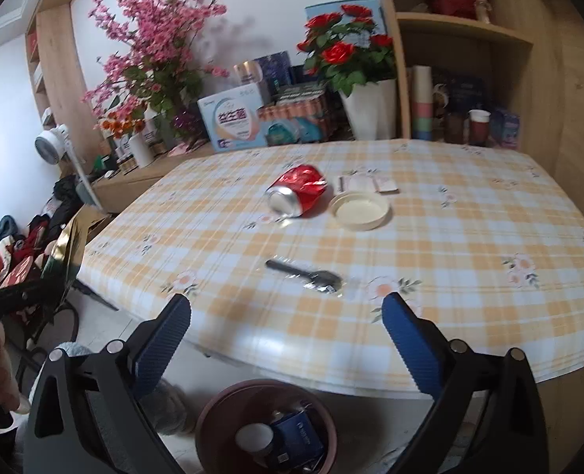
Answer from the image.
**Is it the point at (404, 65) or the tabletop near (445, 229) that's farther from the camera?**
the point at (404, 65)

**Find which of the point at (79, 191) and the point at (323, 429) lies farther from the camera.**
the point at (79, 191)

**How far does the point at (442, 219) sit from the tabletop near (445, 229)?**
25 mm

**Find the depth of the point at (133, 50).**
665 mm

